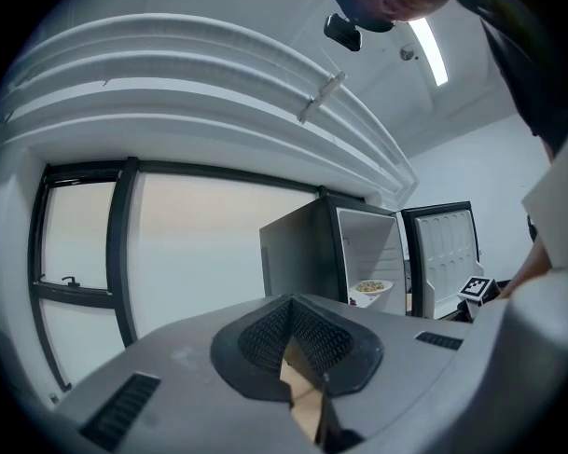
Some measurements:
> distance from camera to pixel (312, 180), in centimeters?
132.6 centimeters.
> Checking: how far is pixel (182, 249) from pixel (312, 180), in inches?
48.2 inches.
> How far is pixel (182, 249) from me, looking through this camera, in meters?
0.765 meters.
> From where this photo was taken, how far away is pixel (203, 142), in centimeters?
70.1 centimeters.
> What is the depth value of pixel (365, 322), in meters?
0.062 meters.
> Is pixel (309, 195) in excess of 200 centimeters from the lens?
Nope.
